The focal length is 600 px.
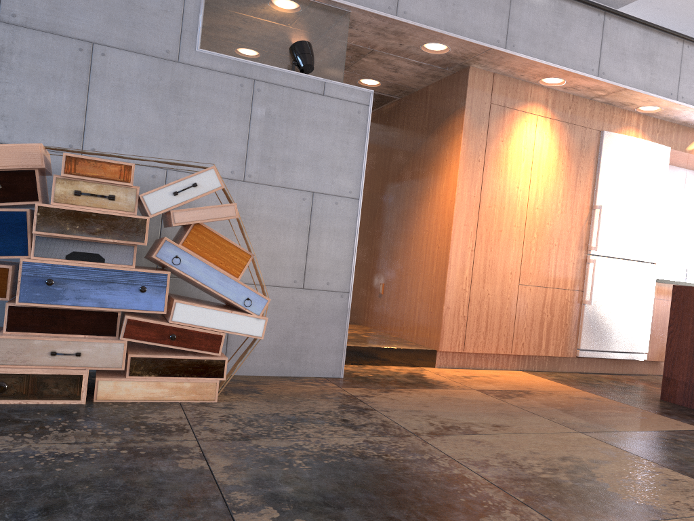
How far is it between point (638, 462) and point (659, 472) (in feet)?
0.48

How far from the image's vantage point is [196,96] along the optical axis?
3.94 meters

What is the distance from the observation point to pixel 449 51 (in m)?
5.06

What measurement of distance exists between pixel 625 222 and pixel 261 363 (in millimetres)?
4024

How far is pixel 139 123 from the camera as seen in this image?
3812mm

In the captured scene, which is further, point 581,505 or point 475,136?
point 475,136

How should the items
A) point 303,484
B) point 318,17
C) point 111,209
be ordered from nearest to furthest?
1. point 303,484
2. point 111,209
3. point 318,17

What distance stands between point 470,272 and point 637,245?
2.01m

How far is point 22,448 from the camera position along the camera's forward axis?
2318mm

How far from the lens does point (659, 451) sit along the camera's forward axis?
10.8 feet

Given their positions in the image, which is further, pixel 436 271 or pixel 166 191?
pixel 436 271

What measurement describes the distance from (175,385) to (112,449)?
0.84 metres

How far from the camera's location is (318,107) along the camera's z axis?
14.1 feet

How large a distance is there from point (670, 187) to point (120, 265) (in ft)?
21.1

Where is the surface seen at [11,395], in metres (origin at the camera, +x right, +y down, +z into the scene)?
(-1.74, 0.59, 2.89)

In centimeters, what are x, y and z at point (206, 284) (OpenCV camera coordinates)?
(-92, 6, 331)

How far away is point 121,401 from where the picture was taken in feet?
10.3

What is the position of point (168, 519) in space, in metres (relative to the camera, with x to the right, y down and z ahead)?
(-0.63, 0.76, 1.85)

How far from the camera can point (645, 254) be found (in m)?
6.26

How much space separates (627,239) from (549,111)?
1.55 metres

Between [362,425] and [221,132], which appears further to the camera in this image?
[221,132]

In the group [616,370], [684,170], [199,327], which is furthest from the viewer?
[684,170]

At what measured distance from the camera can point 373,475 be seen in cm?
243
